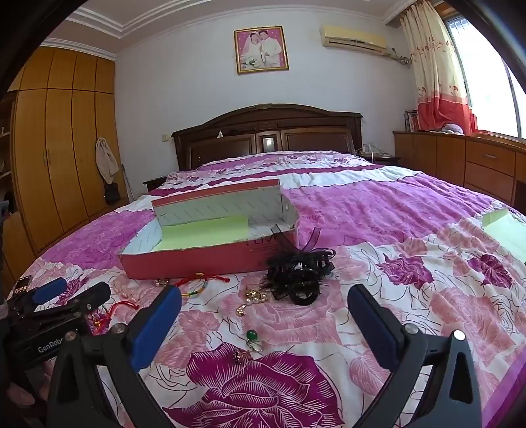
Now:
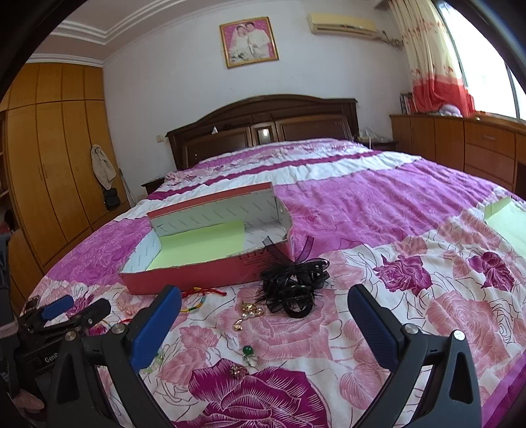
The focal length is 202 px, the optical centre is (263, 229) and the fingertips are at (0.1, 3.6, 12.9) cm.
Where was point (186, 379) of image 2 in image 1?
[184, 362]
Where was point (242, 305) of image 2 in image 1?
[245, 291]
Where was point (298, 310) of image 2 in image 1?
[304, 298]
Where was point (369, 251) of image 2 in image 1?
[372, 248]
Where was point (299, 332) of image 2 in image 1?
[306, 318]
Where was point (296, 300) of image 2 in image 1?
[303, 286]
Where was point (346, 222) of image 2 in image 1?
[350, 222]
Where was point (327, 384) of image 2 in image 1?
[336, 369]
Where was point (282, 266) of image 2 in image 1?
[288, 254]
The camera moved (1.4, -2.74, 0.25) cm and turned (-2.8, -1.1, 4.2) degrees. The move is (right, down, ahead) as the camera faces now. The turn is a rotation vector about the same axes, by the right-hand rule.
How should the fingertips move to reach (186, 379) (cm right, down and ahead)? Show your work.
Same point in image 1: (184, 362)
Lens distortion: too large to triangulate
Depth by eye ≈ 13.5 cm
Right of the camera ≈ -6.9 cm
Down from the camera ≈ 13.5 cm
From the fingertips = (right, down, depth) - fingertips = (-6.9, 13.5, 13.5) - (0.1, 3.6, 12.9) = (-7.0, 9.9, 0.6) cm
Between the fingers? no
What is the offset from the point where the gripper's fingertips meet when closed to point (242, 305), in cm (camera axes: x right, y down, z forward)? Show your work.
Same point in image 1: (245, 291)
Lens distortion: too large to triangulate
Depth by eye ≈ 22.5 cm
Right of the camera ≈ -2.5 cm
Down from the camera ≈ 9.0 cm
From the fingertips = (right, down, depth) - fingertips = (-2.5, 9.0, 22.5) - (0.1, 3.6, 12.9) = (-2.6, 5.4, 9.6) cm
Between the fingers? no
